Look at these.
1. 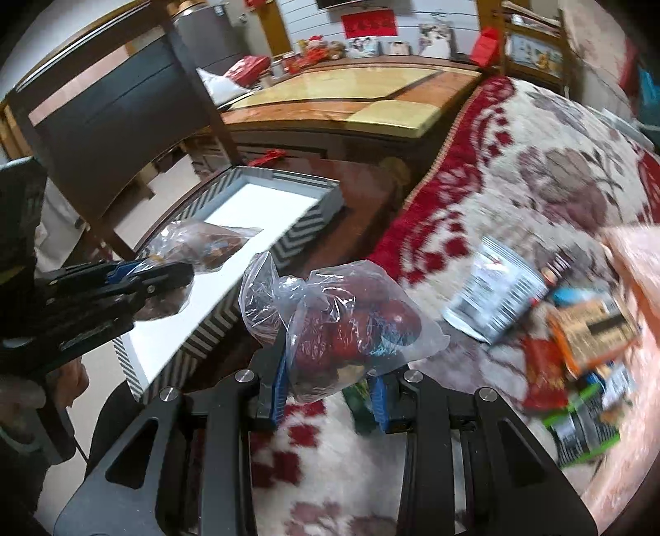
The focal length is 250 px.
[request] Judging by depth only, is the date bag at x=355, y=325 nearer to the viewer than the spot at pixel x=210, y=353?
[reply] Yes.
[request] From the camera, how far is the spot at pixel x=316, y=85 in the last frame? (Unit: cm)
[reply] 79.9
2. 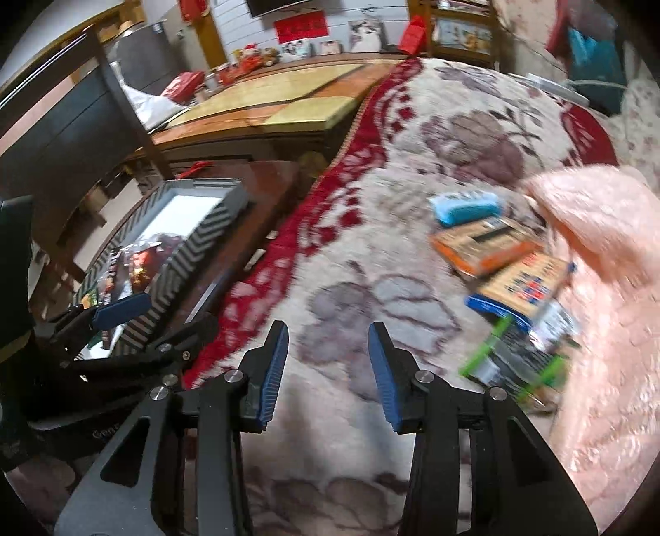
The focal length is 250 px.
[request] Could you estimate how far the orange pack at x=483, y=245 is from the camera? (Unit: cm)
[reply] 20.5
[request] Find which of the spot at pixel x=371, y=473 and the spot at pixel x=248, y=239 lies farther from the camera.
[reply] spot at pixel x=248, y=239
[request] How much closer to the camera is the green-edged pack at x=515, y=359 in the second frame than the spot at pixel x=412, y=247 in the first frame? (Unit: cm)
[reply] 13.3
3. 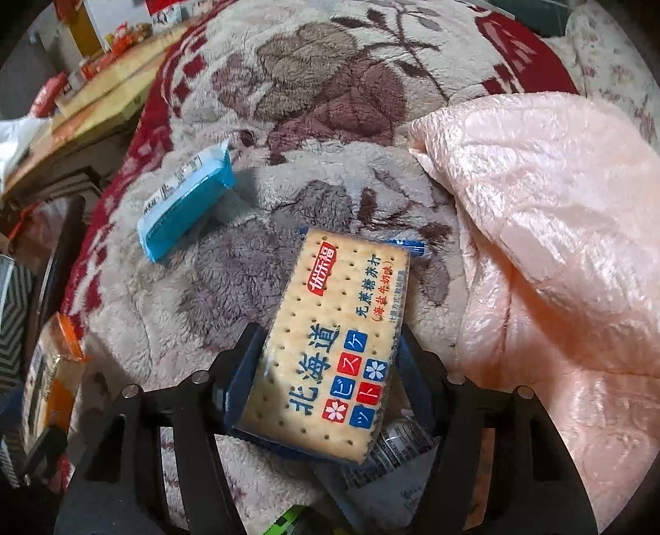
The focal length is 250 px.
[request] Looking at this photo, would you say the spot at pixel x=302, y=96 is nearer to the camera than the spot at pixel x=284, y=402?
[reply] No.
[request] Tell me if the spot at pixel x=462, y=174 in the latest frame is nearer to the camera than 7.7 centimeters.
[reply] No.
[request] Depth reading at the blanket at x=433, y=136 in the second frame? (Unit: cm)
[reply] 33.1
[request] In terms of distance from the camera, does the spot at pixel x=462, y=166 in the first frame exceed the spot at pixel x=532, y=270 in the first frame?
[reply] Yes.
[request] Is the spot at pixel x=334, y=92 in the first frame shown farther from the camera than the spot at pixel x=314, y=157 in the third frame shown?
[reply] Yes.
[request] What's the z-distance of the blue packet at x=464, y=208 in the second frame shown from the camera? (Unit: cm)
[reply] 24.2
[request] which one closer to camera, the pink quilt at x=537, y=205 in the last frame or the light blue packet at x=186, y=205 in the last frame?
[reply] pink quilt
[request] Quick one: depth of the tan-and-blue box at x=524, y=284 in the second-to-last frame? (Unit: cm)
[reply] 17.4
